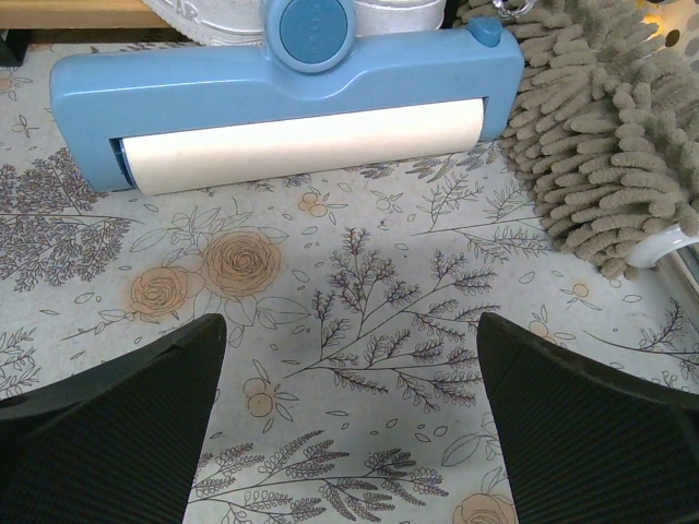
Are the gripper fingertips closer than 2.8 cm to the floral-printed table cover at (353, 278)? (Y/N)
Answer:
N.
